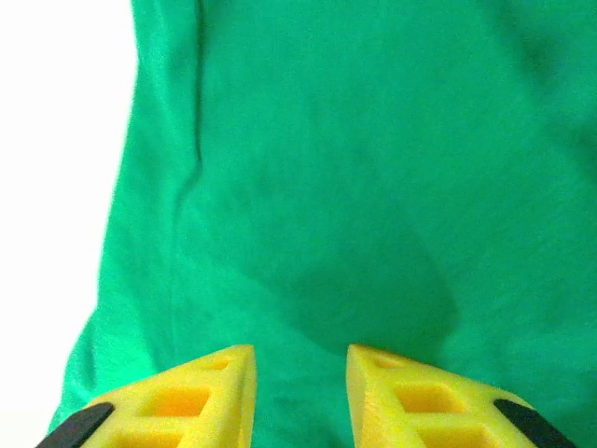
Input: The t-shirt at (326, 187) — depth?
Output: It's 3.5 inches away.
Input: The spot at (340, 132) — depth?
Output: It's 3.3 inches away.
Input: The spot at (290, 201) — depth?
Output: It's 3.7 inches away.
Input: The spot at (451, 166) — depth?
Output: It's 3.1 inches away.
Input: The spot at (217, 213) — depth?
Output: It's 4.0 inches away.
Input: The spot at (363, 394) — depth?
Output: It's 2.9 inches away.
